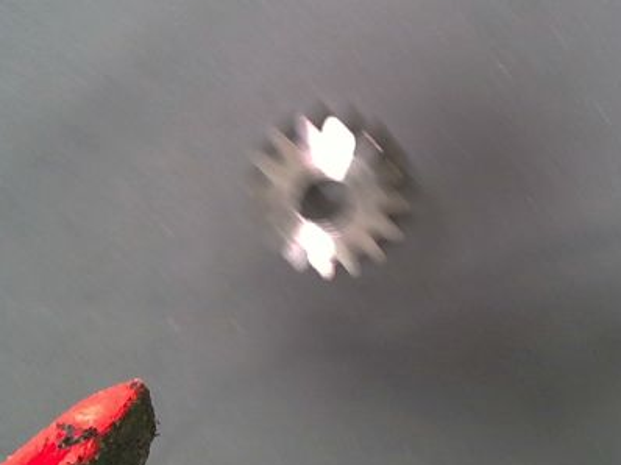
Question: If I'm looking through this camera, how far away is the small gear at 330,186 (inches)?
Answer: Looks like 6.2 in.

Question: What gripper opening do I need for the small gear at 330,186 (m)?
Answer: I'd say 0.036 m.

